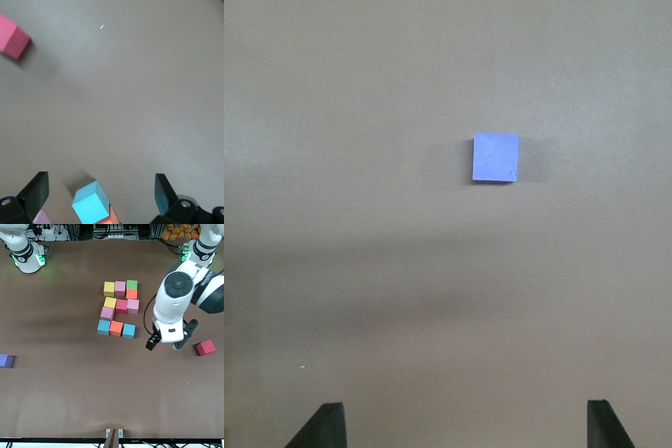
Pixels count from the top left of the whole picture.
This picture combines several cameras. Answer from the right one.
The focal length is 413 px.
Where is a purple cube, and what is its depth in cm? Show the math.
Location: (494, 158)
Endpoints: (494, 181), (496, 133)
Span in pixels = sqrt((496 - 494)^2 + (181 - 133)^2) = 48 px
Physical span: about 6.3 cm
Distance from the camera = focal length * physical span / span in pixels = 413 * 6.3 / 48 = 54.2 cm
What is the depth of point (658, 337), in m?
0.657
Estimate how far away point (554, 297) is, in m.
0.647
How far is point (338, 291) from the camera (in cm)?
65.1
